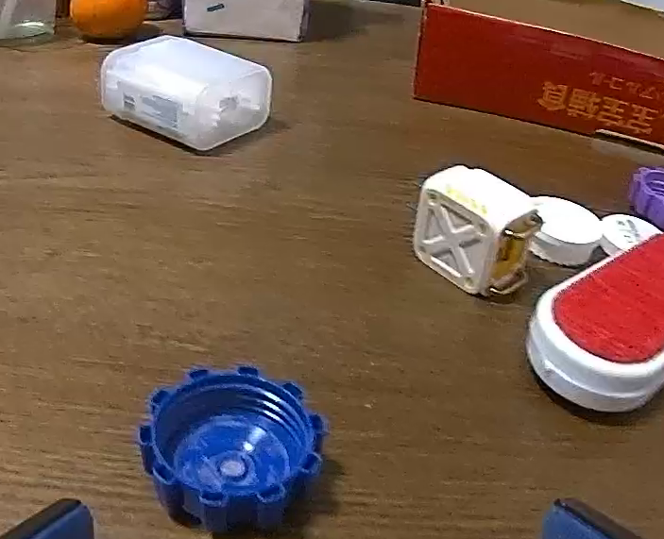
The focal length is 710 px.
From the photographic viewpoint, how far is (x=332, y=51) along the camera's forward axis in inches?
21.82

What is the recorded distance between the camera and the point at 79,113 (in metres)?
0.419

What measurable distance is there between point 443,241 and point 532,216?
40 millimetres

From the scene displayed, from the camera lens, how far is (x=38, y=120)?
16.13 inches

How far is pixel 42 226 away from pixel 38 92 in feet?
0.588

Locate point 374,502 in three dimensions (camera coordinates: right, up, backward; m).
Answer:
(0.013, -0.071, -0.209)

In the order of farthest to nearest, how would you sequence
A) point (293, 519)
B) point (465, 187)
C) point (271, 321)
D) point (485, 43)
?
point (485, 43) → point (465, 187) → point (271, 321) → point (293, 519)

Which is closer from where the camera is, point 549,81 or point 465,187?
point 465,187

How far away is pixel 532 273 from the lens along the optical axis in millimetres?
322

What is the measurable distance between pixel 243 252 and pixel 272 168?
0.270 ft

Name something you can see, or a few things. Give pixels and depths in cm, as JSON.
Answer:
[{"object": "orange", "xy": [108, 4], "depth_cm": 51.8}]

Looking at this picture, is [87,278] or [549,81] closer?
[87,278]

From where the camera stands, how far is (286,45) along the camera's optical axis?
55.4 cm

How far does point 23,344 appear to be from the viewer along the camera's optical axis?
24.8 centimetres

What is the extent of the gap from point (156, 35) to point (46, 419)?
1.392 ft

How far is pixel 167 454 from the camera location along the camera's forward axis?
20.4 cm

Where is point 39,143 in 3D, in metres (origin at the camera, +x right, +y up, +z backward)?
(-0.169, 0.076, -0.383)

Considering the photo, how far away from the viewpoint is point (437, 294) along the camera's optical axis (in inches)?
11.81
